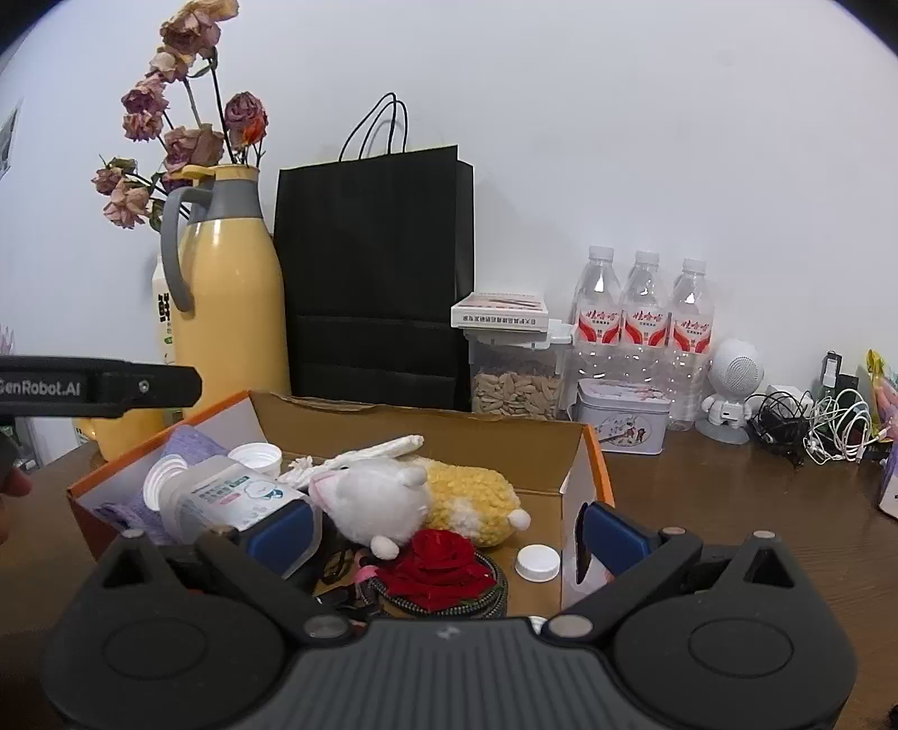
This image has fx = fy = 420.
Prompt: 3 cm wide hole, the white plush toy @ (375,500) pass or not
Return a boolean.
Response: False

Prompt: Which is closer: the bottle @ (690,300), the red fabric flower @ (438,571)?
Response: The red fabric flower is nearer the lens.

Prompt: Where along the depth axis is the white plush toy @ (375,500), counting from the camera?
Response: Somewhere near 20.0 cm.

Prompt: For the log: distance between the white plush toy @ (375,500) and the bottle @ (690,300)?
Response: I get 45.7 cm.

